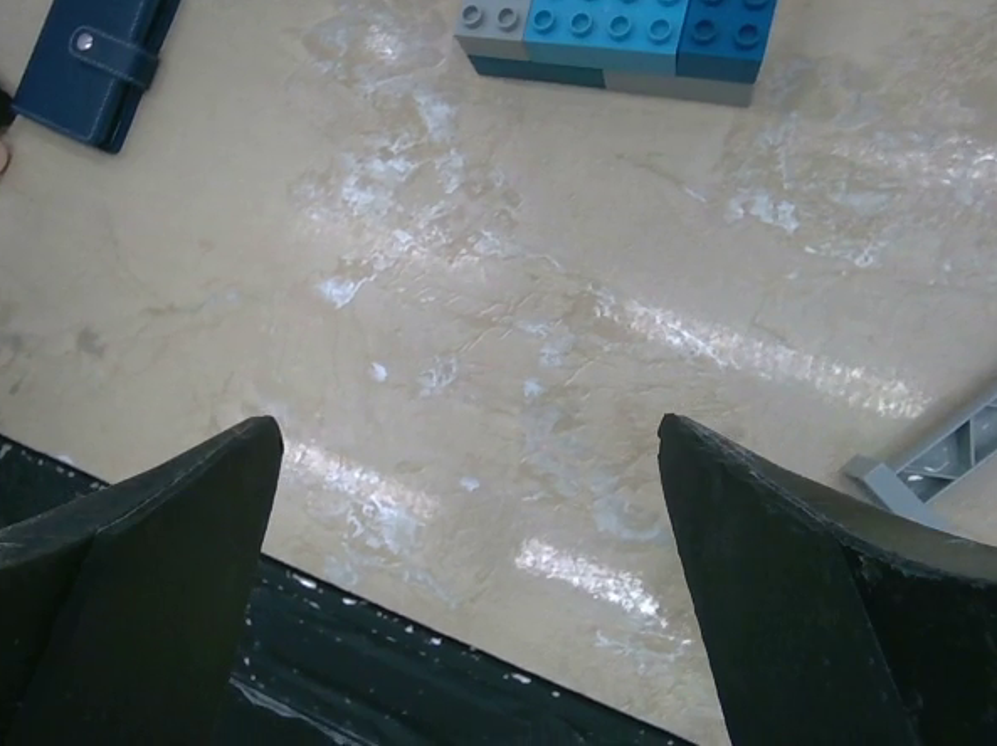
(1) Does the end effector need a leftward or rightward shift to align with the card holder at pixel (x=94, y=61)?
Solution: left
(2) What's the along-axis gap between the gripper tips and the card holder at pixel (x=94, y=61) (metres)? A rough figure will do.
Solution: 0.27
